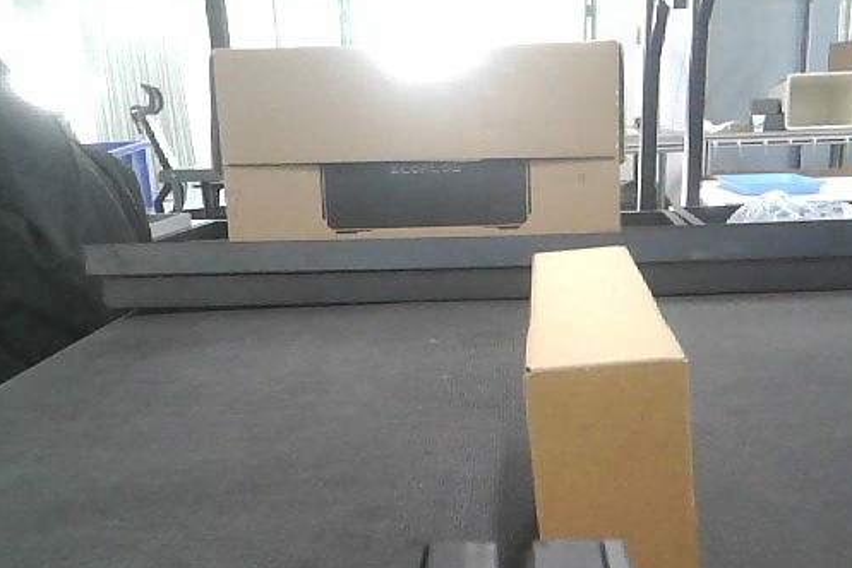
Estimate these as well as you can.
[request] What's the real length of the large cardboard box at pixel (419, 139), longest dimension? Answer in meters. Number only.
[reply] 0.471
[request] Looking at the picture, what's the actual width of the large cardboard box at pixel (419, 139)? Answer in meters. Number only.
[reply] 0.191
